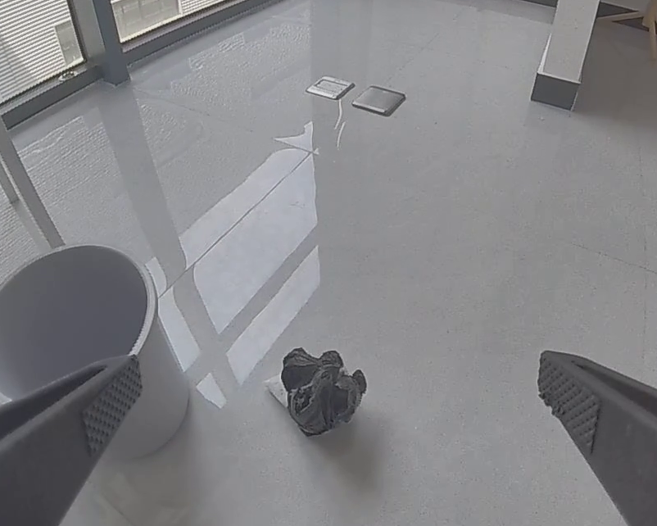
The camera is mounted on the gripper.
Along the optical axis, point (482, 142) is offset behind point (498, 228) by 7.4 inches.
